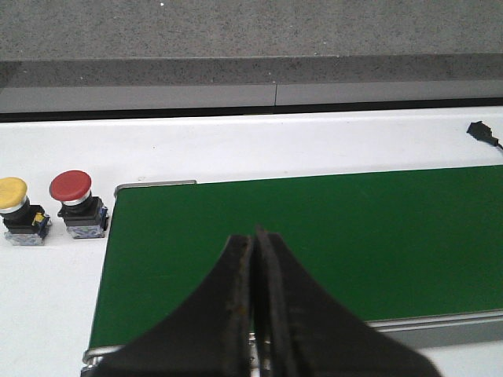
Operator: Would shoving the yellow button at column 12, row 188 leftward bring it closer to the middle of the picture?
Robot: No
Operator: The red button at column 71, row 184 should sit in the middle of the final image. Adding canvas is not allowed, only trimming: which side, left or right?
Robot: Right
